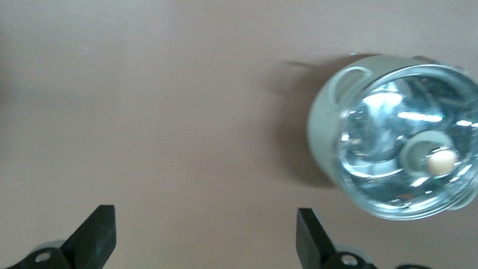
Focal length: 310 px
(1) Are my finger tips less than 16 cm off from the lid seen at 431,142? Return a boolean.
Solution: False
